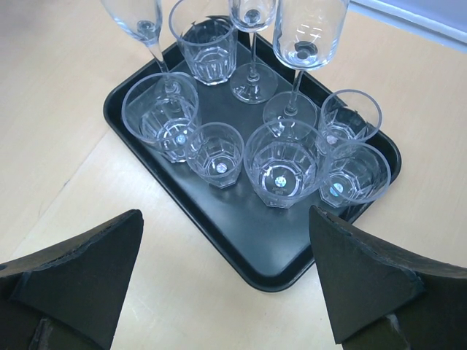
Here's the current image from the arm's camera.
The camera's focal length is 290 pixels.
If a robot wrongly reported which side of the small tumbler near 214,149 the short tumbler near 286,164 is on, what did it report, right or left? left
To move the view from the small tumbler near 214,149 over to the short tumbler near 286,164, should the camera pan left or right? right
